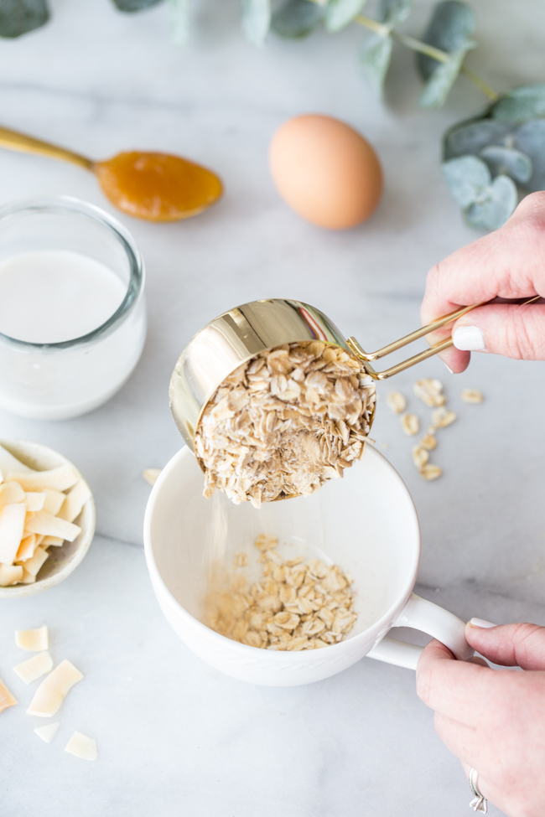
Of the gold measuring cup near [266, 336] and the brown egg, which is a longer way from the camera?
the brown egg
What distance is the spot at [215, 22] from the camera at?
557 millimeters
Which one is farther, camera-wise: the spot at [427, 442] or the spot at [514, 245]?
the spot at [427, 442]
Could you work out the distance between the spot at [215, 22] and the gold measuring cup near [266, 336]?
271 millimeters
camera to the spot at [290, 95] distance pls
543 millimeters
